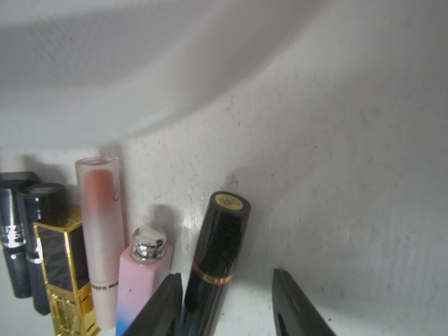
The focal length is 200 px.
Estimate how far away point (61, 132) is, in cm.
10.9
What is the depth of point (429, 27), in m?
0.06
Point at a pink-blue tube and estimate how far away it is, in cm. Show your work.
Position in the image: (141, 283)
Endpoints: (116, 314), (162, 233)
Apparent size = sqrt((162 - 116)^2 + (314 - 233)^2) = 93 px
Actual size: about 4.9 cm
Distance from the camera = focal length * actual size / apparent size = 200 * 4.9 / 93 = 10.5 cm
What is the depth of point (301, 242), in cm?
8.9
